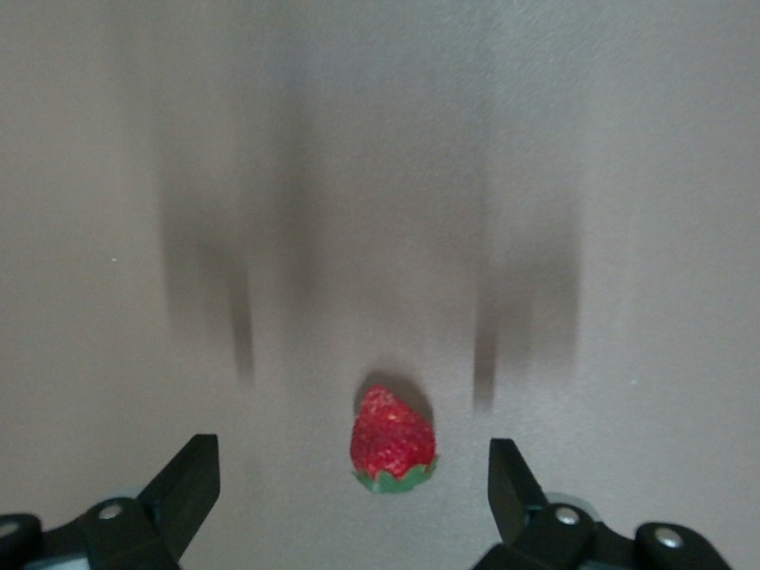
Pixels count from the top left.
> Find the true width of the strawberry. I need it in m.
0.030 m
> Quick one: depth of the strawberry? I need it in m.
0.156 m
